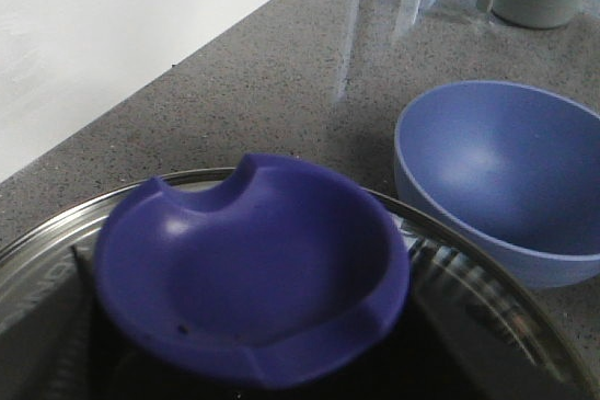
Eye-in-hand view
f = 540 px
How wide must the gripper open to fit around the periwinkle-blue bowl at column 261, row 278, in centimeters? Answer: About 5.4cm across.
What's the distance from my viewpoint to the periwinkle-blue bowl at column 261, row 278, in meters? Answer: Roughly 0.101m from the viewpoint.
